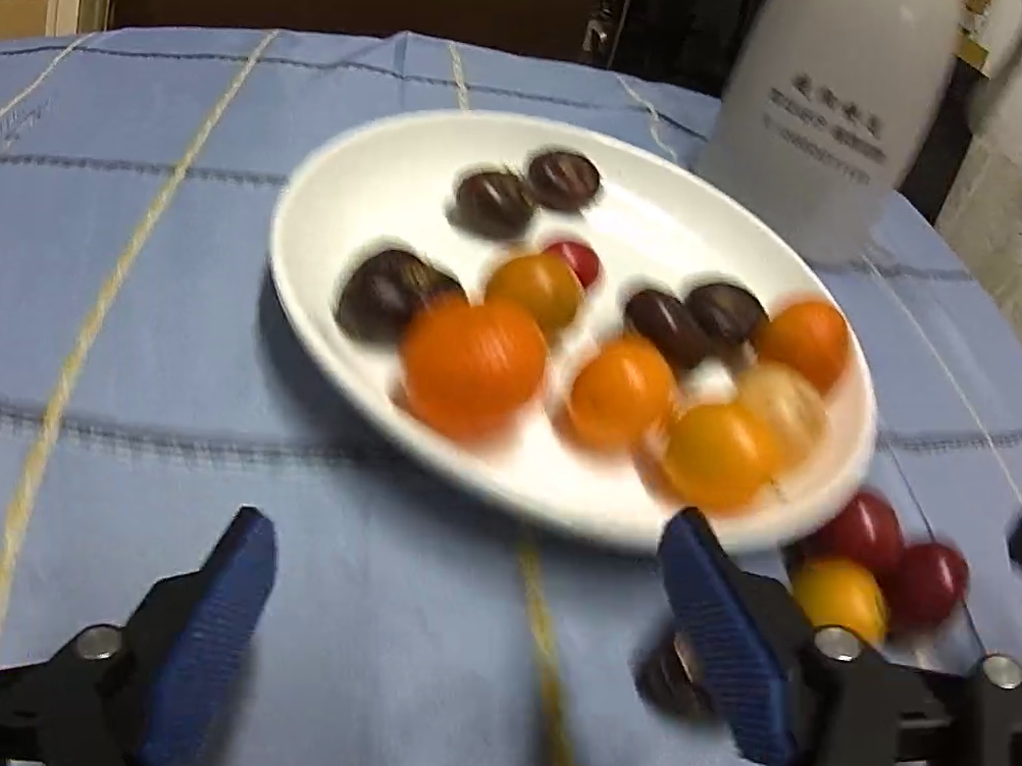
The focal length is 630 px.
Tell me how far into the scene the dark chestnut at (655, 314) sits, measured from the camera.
22 centimeters

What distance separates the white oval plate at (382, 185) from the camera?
28 centimeters

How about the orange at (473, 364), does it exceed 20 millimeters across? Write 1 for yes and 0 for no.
1

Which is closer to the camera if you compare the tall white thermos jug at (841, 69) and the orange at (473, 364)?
the orange

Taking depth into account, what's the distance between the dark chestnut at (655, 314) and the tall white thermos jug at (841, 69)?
23 centimeters

